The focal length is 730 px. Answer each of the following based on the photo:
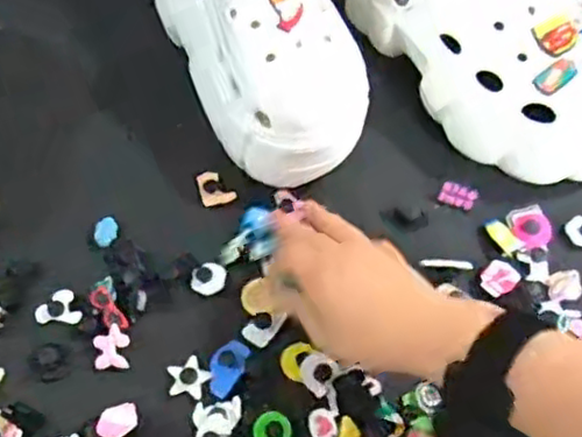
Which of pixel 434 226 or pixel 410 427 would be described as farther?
pixel 434 226

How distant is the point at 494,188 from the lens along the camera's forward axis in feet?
1.776

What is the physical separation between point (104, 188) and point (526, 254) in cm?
30.1

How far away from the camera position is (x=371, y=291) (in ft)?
1.341

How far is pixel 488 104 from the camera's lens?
0.531 metres

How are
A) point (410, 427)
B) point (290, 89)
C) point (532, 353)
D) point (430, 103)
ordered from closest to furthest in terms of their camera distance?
point (532, 353)
point (410, 427)
point (290, 89)
point (430, 103)

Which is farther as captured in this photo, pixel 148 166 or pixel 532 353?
pixel 148 166

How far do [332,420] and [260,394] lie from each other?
1.86 inches

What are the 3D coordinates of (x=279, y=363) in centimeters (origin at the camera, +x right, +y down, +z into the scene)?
(-0.7, 9.3, 46.6)

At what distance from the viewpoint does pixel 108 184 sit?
52.3 centimetres

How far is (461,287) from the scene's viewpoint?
502 millimetres

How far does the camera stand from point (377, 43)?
0.599 m

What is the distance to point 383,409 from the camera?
0.449m

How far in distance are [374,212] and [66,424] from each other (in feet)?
0.852

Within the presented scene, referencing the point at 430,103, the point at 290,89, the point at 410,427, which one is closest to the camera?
the point at 410,427

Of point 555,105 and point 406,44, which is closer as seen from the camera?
point 555,105

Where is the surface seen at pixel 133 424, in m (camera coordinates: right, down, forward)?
(-0.096, 0.125, 0.431)

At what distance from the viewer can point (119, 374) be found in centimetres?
45.8

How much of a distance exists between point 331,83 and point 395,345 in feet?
0.667

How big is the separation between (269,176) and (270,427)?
174 millimetres

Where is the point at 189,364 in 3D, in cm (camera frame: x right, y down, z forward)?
(-6.6, 9.4, 46.1)

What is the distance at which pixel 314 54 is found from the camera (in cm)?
50.5

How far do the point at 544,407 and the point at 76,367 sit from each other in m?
0.280
